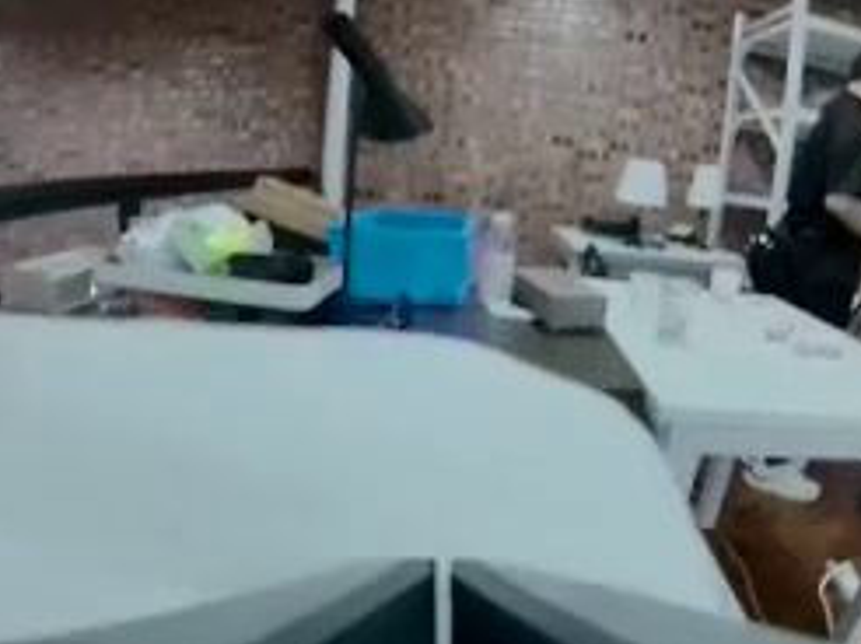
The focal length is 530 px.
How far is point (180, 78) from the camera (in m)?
2.908
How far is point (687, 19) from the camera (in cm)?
253.1
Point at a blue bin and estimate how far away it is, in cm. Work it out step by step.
Pixel: (414, 253)
Endpoints: (351, 259), (470, 259)
Span in the image = 470 - 351 = 119 px
Physical span ≈ 24.2 cm
Distance = focal length · physical span / span in the image = 530 · 24.2 / 119 = 107.8 cm
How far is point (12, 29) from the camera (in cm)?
292.2
